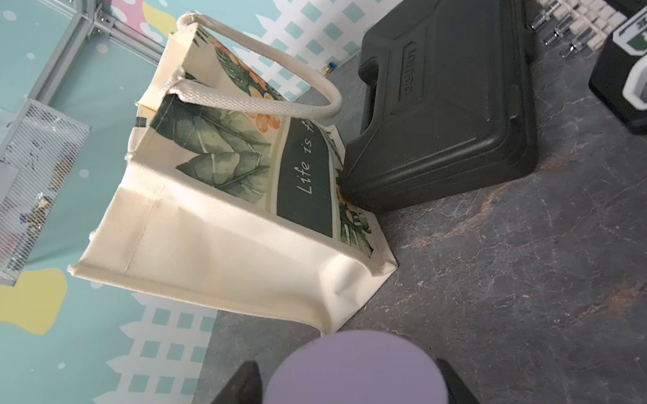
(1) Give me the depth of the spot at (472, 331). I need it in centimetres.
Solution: 25.6 centimetres, roughly.
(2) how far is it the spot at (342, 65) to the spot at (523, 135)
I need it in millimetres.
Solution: About 450 millimetres apart.
